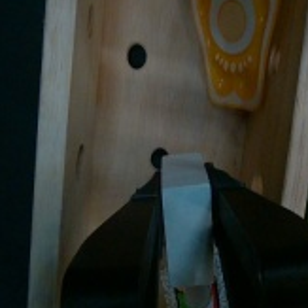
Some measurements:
(1) Tell me which of the point at 54,168 and the point at 6,218 is more distant from the lens.
Solution: the point at 6,218
(2) How much is the distance from the point at 23,65 to the point at 12,70?
Solution: 0.007 m
(3) Estimate how far from the lens the point at 129,44 is.
Solution: 0.164 m
(4) Give the depth of the point at 8,14 relative to the camera.
Solution: 0.176 m
(5) The point at 12,70 — depth?
Solution: 0.181 m
(6) Give me the depth of the point at 23,65.
Solution: 0.181 m
(7) is the camera less than 0.1 m away from the point at 16,170
Solution: no
